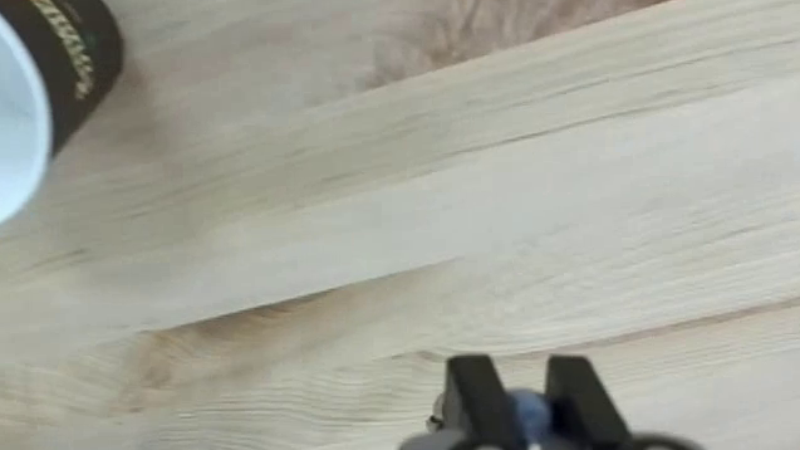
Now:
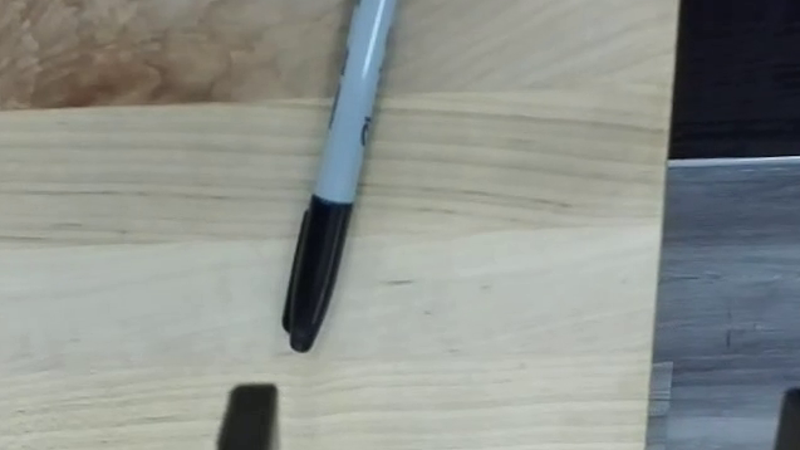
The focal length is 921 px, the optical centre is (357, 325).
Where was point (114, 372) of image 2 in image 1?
[704, 201]
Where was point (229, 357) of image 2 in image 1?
[797, 169]
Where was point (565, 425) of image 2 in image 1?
out of view
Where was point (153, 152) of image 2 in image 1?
[734, 19]
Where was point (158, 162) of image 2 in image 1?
[739, 26]
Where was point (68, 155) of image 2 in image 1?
[666, 38]
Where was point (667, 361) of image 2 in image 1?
out of view
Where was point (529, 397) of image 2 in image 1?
out of view
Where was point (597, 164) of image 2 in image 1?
out of view
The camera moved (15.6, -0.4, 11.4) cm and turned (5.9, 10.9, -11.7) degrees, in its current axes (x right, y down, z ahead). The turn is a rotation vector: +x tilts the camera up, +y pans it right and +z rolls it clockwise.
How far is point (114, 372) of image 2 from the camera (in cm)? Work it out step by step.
In image 1: (704, 201)
Lens distortion: small
With the camera's turn undone = (704, 201) rotated by (-5.9, -10.9, 11.7) degrees = (522, 352)
Parallax in x = 522 − 114 = 408 px
Pixels from centre = 522 − 357 = 165 px
Depth = (focal length × move right − pixels from centre × move ahead) ÷ parallax = (921 × 15.6 − 165 × 11.4) ÷ 408 = (14367.6 − 1881) ÷ 408 = 12486.6 ÷ 408 = 30.6 cm
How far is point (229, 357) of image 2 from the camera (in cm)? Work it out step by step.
In image 1: (797, 169)
Lens distortion: small
With the camera's turn undone = (797, 169) rotated by (-5.9, -10.9, 11.7) degrees = (607, 340)
Parallax in x = 607 − 229 = 378 px
Pixels from centre = 607 − 357 = 250 px
Depth = (focal length × move right − pixels from centre × move ahead) ÷ parallax = (921 × 15.6 − 250 × 11.4) ÷ 378 = (14367.6 − 2850) ÷ 378 = 11517.6 ÷ 378 = 30.5 cm
